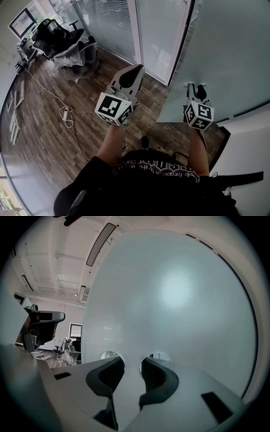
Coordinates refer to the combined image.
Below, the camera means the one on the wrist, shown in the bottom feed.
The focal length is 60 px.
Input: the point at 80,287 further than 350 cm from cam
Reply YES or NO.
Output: NO
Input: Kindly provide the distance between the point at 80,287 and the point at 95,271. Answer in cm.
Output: roughly 95.9 cm
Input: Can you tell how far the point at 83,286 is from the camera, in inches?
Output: roughly 70.7 in
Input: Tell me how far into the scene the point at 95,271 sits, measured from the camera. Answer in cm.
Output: roughly 197.3 cm
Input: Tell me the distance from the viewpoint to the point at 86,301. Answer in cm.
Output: roughly 311.3 cm
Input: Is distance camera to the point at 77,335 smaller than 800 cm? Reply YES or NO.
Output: YES
